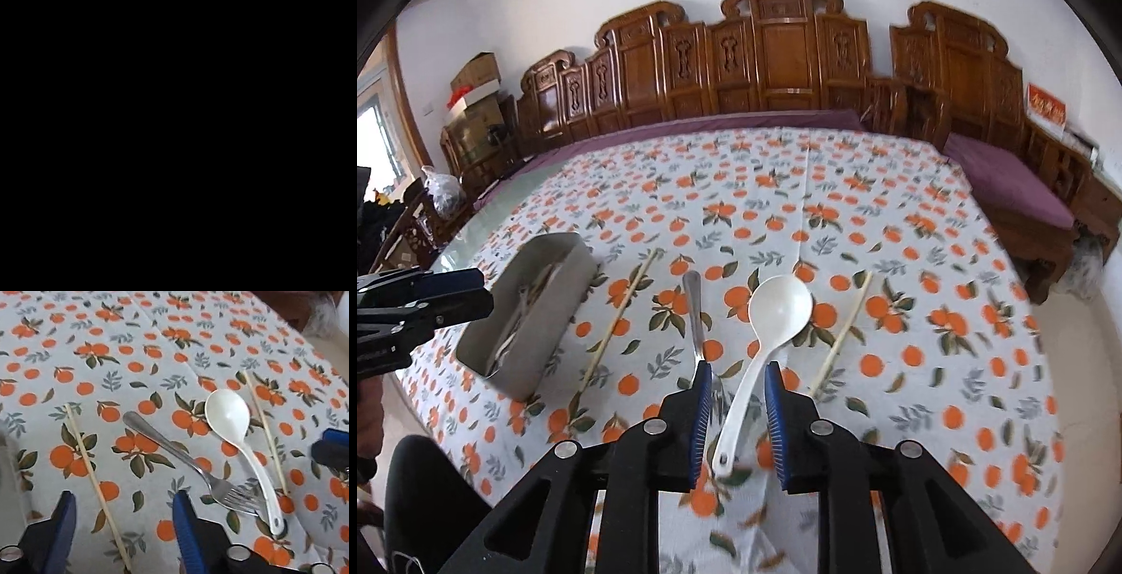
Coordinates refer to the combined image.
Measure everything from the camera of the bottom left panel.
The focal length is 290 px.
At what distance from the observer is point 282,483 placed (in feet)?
1.019

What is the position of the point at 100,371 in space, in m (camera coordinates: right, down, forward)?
(-0.094, -0.079, 0.359)

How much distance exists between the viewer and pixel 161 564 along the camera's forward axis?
0.236 metres

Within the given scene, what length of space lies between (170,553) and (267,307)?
1.807ft

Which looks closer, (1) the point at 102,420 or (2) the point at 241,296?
(1) the point at 102,420

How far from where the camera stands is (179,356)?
0.408m

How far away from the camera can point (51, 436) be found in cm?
28.8

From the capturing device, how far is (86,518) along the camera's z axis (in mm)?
246

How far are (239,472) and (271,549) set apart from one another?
0.299 ft

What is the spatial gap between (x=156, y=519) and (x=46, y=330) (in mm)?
327

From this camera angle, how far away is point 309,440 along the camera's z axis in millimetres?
363

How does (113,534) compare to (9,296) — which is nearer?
(113,534)

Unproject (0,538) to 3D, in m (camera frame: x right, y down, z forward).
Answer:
(-0.151, 0.097, 0.211)

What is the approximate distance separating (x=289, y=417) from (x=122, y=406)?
0.224 m

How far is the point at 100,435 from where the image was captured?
302mm

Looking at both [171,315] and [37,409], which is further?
[171,315]

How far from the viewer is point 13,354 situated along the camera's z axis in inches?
13.85
